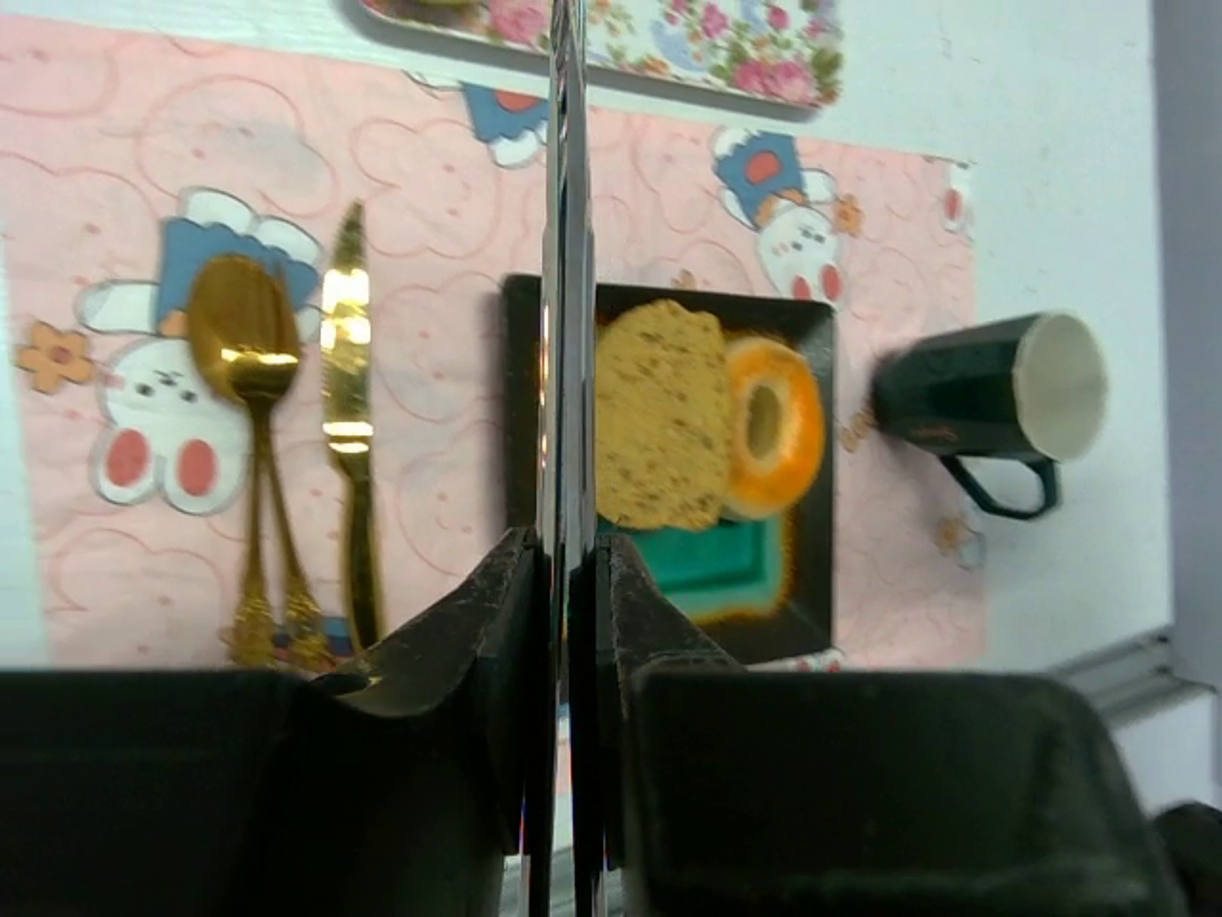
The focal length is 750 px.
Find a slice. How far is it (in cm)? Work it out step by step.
Position in the image: (663, 405)
Edges: (664, 300), (664, 526)
Size in the image = 526 - 300 = 226 px
Actual size ≈ 10.9 cm
Distance = focal length * actual size / size in the image = 750 * 10.9 / 226 = 36.2 cm
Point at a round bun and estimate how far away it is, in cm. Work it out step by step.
Position in the image: (778, 434)
Edges: (773, 515), (777, 343)
Size in the image = sqrt((777 - 773)^2 + (515 - 343)^2) = 172 px
Actual size ≈ 9.1 cm
Distance = focal length * actual size / size in the image = 750 * 9.1 / 172 = 39.7 cm
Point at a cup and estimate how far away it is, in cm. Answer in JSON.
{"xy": [1012, 390], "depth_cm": 39.2}
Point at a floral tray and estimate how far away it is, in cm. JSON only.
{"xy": [766, 48], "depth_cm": 44.3}
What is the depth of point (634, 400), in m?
0.362
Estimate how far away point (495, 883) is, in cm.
8.1
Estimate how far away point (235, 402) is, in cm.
30.7
